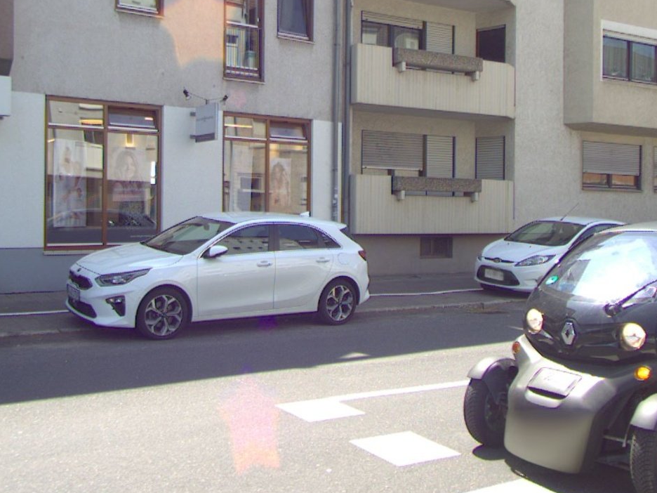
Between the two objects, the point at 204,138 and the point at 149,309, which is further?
the point at 204,138

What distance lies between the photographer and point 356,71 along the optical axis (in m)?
15.0

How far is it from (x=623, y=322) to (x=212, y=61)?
1060 cm

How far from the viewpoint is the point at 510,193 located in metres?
18.2

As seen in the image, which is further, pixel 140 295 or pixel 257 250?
pixel 257 250

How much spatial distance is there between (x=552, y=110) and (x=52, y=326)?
14.7 metres

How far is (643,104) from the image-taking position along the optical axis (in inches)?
782

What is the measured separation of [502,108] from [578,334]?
14.2 m

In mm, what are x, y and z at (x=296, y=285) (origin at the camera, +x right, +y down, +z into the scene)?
(-451, 499, 9350)

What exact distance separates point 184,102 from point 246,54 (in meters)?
1.87

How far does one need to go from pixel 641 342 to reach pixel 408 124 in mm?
14170

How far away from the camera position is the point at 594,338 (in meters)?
4.09

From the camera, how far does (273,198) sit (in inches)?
575

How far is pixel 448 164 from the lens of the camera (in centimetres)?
1841

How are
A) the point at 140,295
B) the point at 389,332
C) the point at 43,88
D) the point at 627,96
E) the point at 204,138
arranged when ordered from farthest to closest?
the point at 627,96
the point at 204,138
the point at 43,88
the point at 389,332
the point at 140,295

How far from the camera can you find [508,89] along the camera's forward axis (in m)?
17.9

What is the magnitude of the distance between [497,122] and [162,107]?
9.33m

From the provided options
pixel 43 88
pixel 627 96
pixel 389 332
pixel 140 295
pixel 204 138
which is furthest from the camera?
pixel 627 96

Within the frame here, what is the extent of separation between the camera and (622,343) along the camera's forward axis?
416cm

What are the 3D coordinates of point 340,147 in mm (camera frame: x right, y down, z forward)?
(239, -2123, 15332)

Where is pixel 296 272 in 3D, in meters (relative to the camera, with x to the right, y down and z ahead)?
(-0.45, 0.32, 9.31)

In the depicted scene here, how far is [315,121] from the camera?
14865 millimetres

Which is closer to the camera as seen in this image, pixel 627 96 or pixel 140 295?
pixel 140 295
